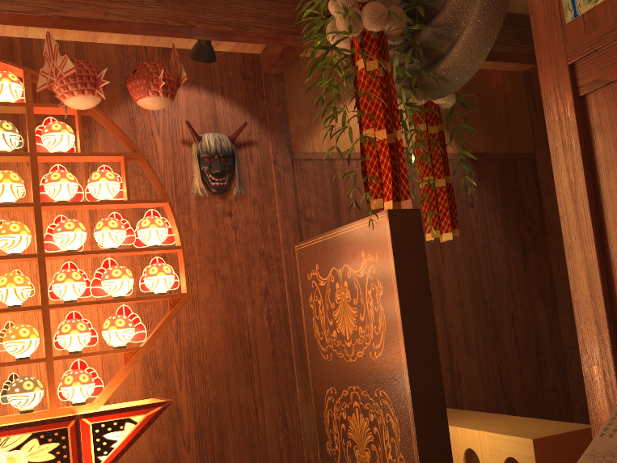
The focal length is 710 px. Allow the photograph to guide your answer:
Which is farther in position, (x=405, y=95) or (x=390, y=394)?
(x=405, y=95)

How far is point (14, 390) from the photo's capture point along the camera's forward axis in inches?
118

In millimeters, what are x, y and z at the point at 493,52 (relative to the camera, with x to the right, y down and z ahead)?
(1050, -1014, 4033)

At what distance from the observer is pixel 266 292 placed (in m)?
4.13

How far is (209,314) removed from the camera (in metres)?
3.98

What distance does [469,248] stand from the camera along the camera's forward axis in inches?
186

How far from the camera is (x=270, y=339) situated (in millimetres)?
4093

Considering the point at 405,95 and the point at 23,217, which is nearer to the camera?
the point at 405,95

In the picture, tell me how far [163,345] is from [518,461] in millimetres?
1972

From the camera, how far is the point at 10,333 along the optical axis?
302cm

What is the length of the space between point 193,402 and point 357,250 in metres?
1.58

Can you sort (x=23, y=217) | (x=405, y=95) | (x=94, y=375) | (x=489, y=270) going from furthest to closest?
1. (x=489, y=270)
2. (x=23, y=217)
3. (x=94, y=375)
4. (x=405, y=95)

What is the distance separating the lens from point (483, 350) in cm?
463

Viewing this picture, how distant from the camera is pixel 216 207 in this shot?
162 inches

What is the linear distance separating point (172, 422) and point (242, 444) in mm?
411

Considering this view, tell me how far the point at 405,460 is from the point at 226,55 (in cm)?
268

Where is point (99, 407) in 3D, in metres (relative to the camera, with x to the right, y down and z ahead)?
(-0.89, 0.75, 3.09)

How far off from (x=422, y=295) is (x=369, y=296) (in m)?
0.23

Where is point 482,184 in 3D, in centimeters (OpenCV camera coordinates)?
(119, -32, 486)

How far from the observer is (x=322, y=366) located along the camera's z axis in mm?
3110

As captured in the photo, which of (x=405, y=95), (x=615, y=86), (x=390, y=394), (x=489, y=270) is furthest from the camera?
(x=489, y=270)

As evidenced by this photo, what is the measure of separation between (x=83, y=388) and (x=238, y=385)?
3.54 ft

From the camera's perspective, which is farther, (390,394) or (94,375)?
(94,375)
